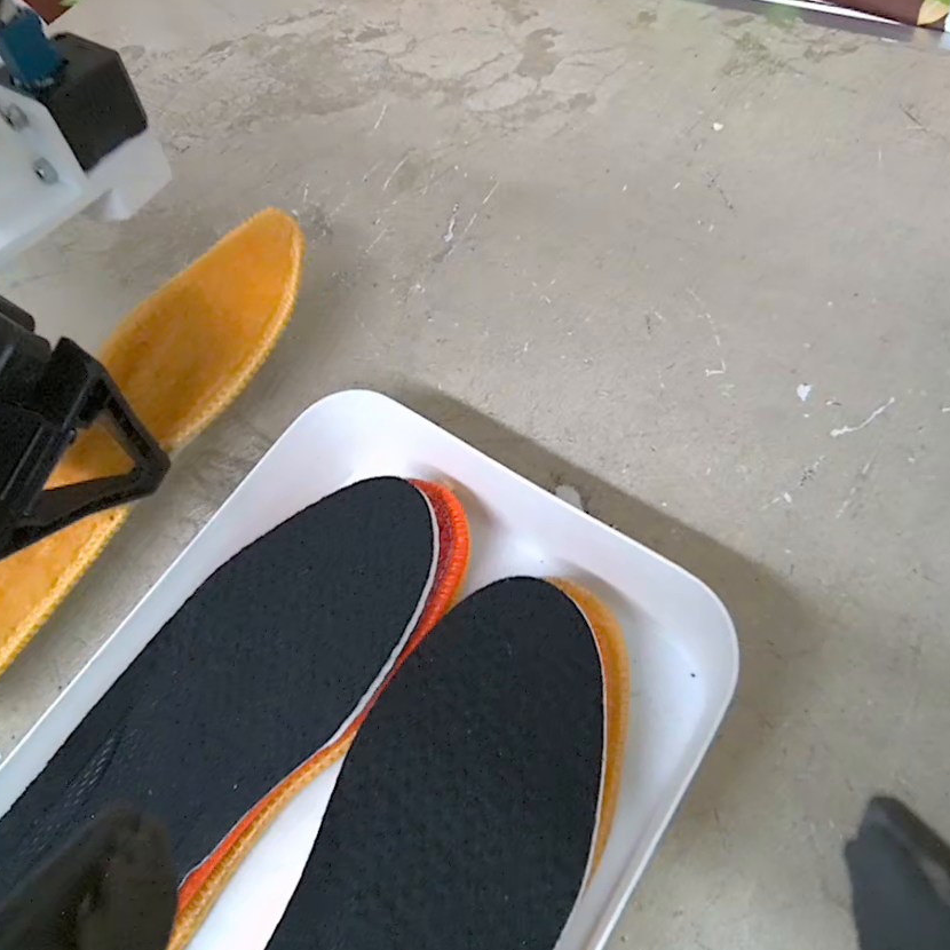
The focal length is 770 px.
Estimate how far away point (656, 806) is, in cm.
24.7
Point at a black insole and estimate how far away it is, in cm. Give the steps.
Location: (443, 878)
Edges: (325, 817), (563, 925)
Size in pixels = √((563 − 325)² + (925 − 817)²) = 261 px
Actual size ≈ 7.8 cm
Distance from the camera = focal length × actual size ÷ size in pixels = 770 × 7.8 ÷ 261 = 23.0 cm
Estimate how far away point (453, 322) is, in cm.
37.5
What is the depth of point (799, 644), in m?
0.272
